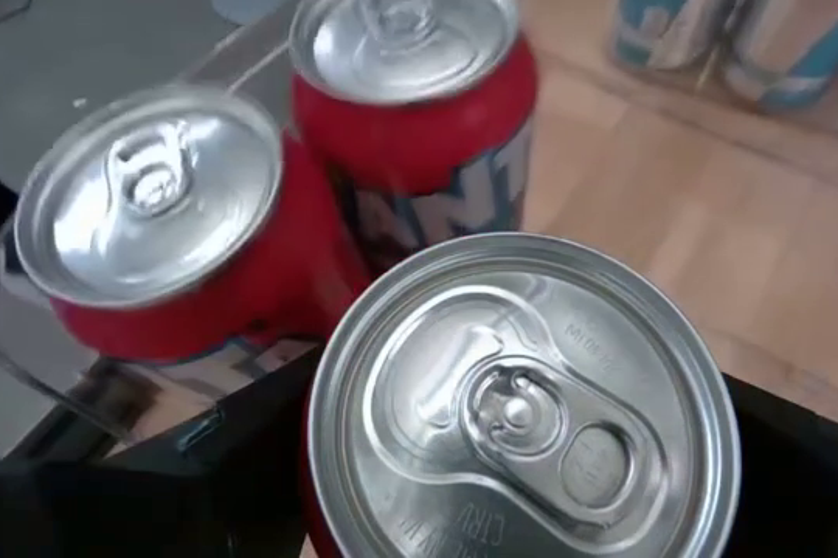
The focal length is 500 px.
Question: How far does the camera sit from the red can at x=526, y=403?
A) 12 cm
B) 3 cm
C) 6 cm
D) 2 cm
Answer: C

